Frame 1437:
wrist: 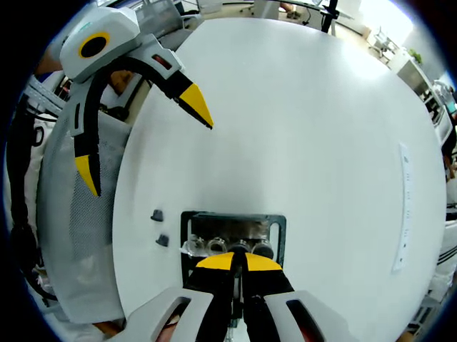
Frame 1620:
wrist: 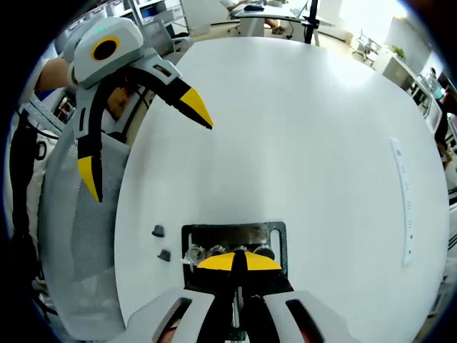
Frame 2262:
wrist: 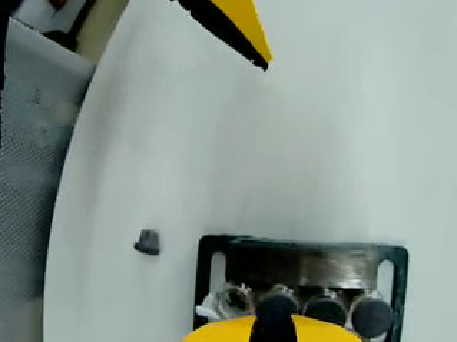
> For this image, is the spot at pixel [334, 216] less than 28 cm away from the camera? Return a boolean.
true
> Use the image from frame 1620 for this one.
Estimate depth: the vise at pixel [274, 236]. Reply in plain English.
Estimated at 18.2 cm.
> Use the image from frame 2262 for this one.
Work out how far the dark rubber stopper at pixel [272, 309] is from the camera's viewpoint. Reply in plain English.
It's about 12.1 cm away.
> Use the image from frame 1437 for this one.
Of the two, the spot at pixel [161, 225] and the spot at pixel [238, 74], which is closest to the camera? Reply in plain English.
Should be the spot at pixel [161, 225].
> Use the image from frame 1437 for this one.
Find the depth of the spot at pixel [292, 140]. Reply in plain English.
Estimated at 20.2 cm.
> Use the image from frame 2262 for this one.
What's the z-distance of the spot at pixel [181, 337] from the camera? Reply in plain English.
About 19.2 cm from the camera.
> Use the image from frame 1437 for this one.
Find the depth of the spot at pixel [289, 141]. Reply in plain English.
Somewhere near 20.2 cm.
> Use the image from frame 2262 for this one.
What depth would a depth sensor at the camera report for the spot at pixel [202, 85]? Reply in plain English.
It's about 23.0 cm away.
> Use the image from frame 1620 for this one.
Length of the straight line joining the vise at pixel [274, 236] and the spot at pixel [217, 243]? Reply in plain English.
I'd say 7.9 cm.
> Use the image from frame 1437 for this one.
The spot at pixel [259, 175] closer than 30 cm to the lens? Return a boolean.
true
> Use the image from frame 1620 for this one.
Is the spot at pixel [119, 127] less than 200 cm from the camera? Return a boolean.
true
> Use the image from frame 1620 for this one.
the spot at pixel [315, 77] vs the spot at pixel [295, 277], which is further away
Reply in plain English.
Probably the spot at pixel [315, 77].
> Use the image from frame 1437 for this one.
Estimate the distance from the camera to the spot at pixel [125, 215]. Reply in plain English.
About 20.1 cm.
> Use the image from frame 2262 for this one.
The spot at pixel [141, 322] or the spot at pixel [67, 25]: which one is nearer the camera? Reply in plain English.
The spot at pixel [141, 322] is closest.
